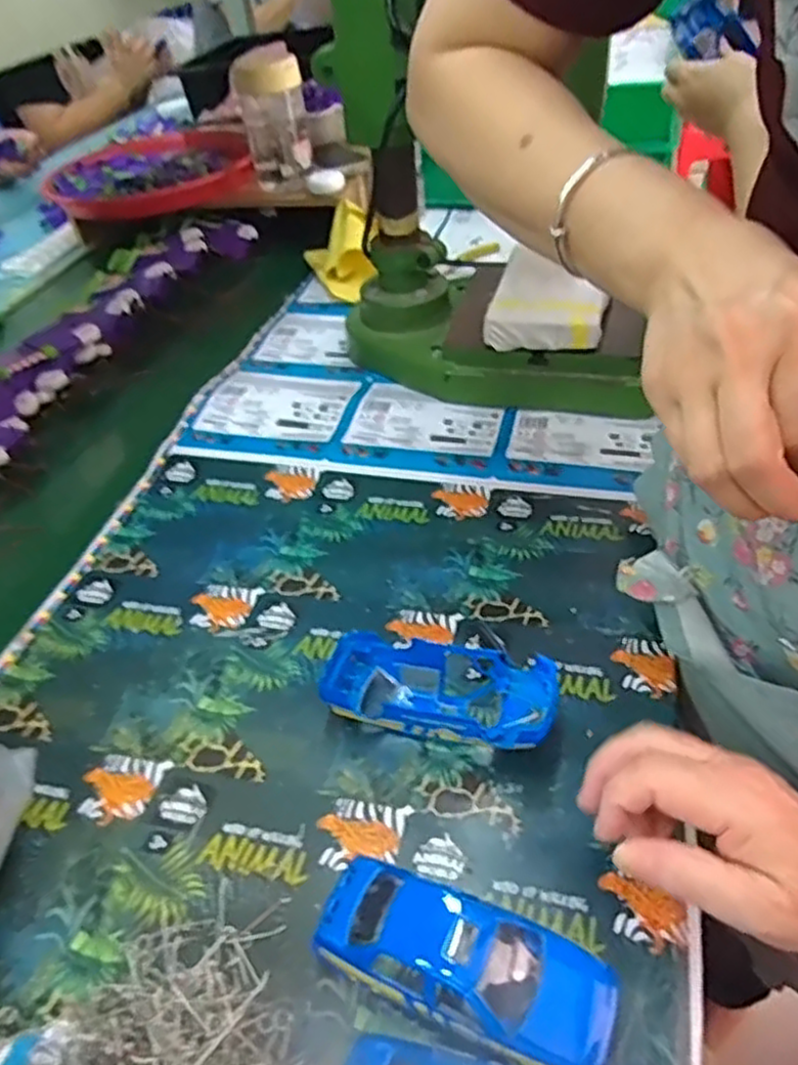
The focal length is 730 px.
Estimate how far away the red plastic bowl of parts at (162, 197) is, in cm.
110.8
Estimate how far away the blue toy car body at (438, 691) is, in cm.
42.9
